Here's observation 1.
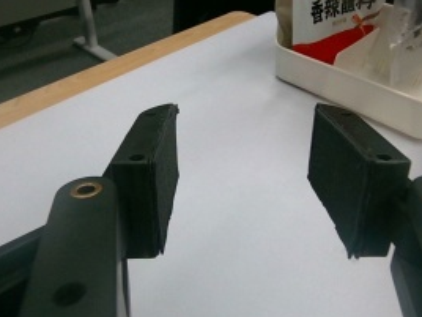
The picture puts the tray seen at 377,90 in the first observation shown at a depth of 36.6 cm.
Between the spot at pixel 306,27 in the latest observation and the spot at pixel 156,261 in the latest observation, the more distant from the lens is the spot at pixel 306,27 in the latest observation.
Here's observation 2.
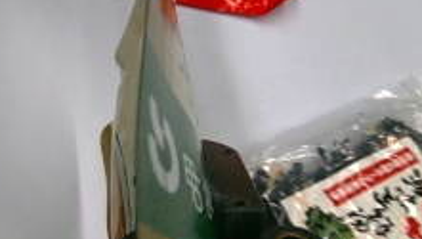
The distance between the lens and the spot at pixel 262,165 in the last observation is 27.8 cm.
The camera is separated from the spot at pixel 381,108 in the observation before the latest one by 37.4 cm.
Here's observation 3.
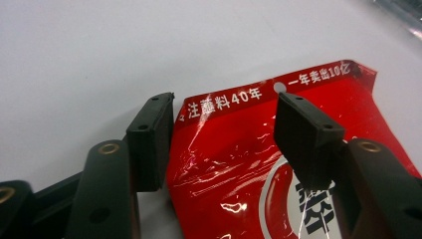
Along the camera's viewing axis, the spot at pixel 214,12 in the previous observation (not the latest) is 34.1 cm out.
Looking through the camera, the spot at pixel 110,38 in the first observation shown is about 203.3 cm away.
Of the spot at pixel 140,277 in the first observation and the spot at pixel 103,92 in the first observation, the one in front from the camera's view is the spot at pixel 140,277 in the first observation.
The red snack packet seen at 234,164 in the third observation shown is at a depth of 10.8 cm.
